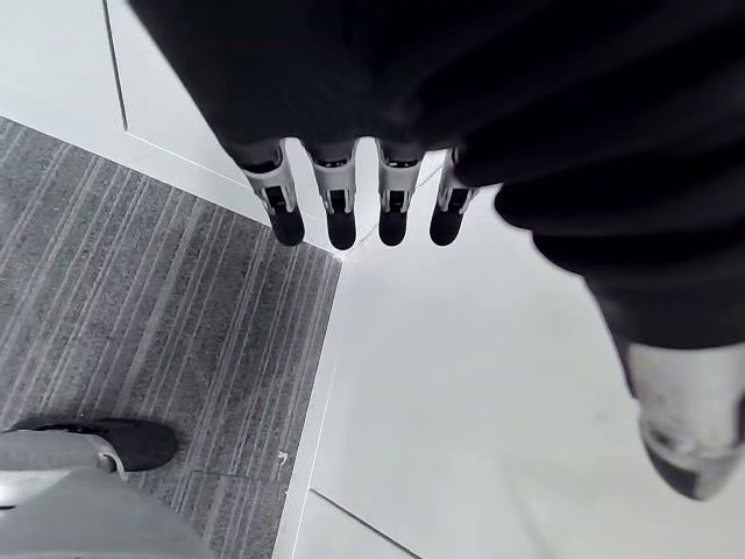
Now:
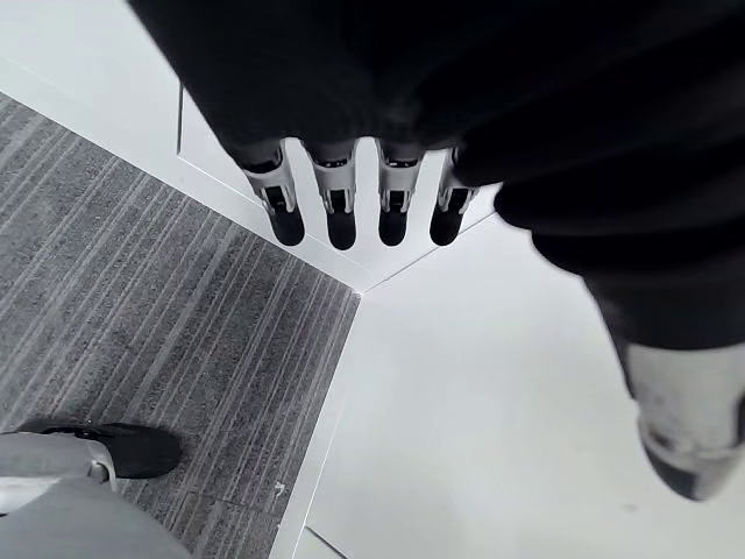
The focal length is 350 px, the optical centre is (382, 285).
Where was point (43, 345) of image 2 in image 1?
[23, 345]
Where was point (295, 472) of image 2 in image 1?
[296, 440]
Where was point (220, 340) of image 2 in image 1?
[203, 321]
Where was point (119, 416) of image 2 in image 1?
[111, 406]
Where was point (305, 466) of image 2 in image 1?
[305, 433]
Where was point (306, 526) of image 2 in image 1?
[311, 489]
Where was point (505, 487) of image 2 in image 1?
[481, 427]
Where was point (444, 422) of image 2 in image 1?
[423, 372]
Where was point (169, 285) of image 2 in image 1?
[141, 271]
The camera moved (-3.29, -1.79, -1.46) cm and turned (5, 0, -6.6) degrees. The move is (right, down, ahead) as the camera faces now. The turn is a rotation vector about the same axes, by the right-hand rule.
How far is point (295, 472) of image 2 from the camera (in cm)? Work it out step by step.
In image 1: (296, 440)
Lens distortion: small
With the camera's turn undone = (296, 440) rotated by (-5, 0, 6.6) degrees = (273, 466)
Shift in x = 273 - 295 = -22 px
Pixels from centre = 273 - 382 = -109 px
Depth = (focal length * move right - pixels from centre * move ahead) / shift = (350 * (-3.29) - (-109) * (-1.46)) / (-22) = (-1151.5 - 159.14) / (-22) = -1310.64 / (-22) = 59.6 cm
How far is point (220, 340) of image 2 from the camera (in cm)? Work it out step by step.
In image 1: (203, 321)
Lens distortion: small
With the camera's turn undone = (203, 321) rotated by (-5, 0, 6.6) degrees = (196, 331)
Shift in x = 196 - 220 = -24 px
Pixels from centre = 196 - 382 = -186 px
Depth = (focal length * move right - pixels from centre * move ahead) / shift = (350 * (-3.29) - (-186) * (-1.46)) / (-24) = (-1151.5 - 271.56) / (-24) = -1423.06 / (-24) = 59.3 cm
